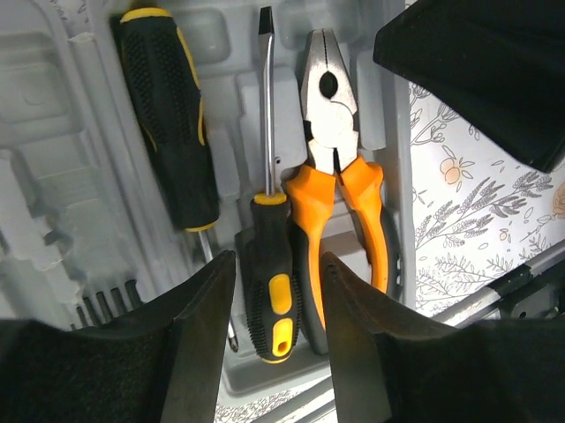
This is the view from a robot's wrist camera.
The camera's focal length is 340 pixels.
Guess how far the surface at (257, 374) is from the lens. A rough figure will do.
0.19 metres
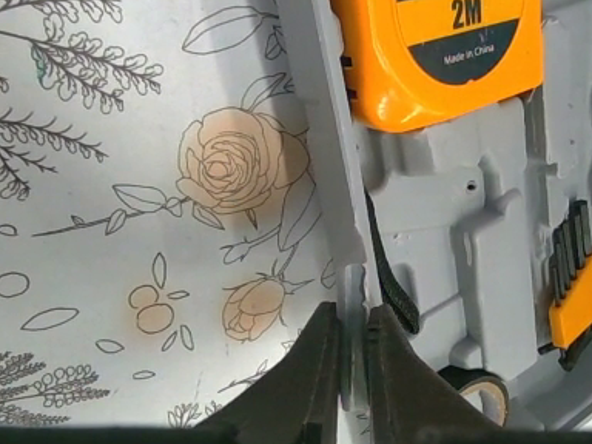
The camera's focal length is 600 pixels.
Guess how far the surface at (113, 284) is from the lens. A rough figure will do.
0.14 metres
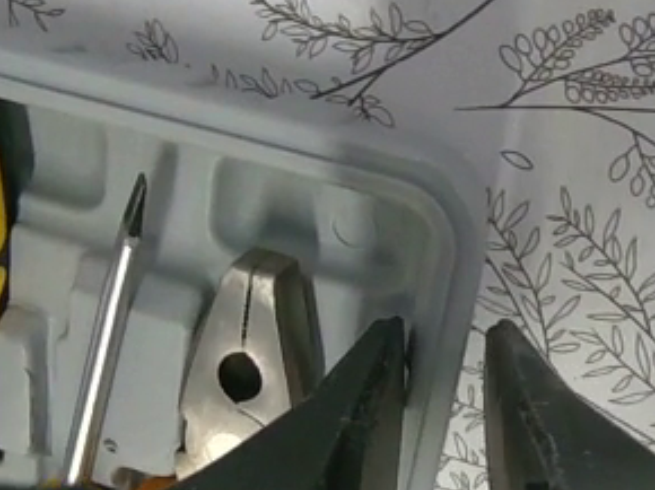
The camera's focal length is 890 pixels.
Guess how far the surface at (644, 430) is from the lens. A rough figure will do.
0.16 metres
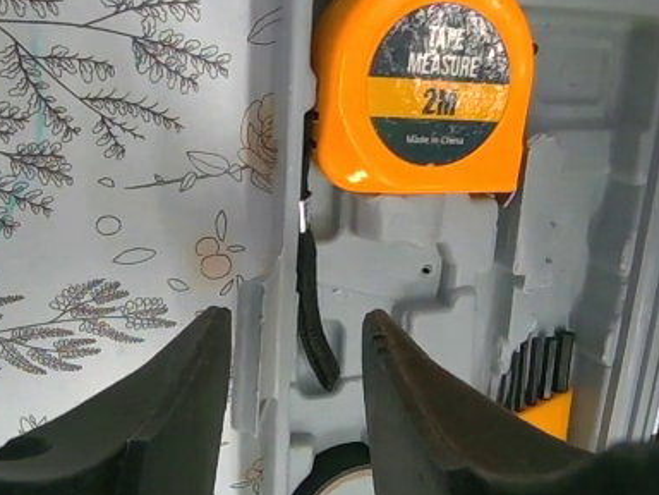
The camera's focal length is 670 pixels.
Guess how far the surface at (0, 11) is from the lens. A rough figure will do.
0.15 metres
